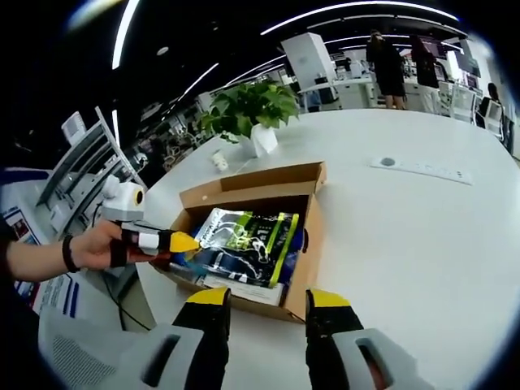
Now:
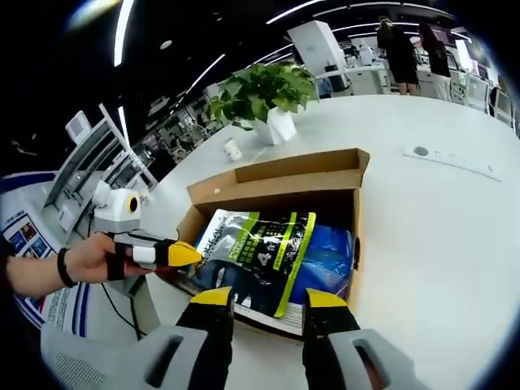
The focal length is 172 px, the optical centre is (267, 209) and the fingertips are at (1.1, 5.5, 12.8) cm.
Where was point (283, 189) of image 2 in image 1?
[259, 196]
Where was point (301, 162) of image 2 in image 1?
[273, 174]
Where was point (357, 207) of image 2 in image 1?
[308, 209]
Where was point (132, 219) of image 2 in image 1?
[137, 211]
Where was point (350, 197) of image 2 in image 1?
[306, 201]
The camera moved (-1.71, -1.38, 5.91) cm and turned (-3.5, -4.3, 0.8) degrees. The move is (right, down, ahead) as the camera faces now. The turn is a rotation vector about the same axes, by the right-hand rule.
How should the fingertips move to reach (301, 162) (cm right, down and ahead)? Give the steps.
Match in image 1: (273, 174)
Lens distortion: too large to triangulate
Depth: about 34.0 cm
Right of the camera: about 7.1 cm
Down from the camera: about -9.7 cm
Offset = (right, down, depth) - fingertips = (7.1, -9.7, 34.0) - (1.1, 5.5, 12.8) = (6.0, -15.2, 21.2) cm
Would closing now pinch that exact spot? no
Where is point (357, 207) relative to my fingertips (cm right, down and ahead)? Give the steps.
Match in image 1: (308, 209)
Lens distortion: too large to triangulate
Depth: about 14.5 cm
Right of the camera: about 8.5 cm
Down from the camera: about -0.1 cm
Offset = (right, down, depth) - fingertips = (8.5, -0.1, 14.5) - (1.1, 5.5, 12.8) = (7.4, -5.6, 1.7) cm
Would closing now pinch that exact spot? no
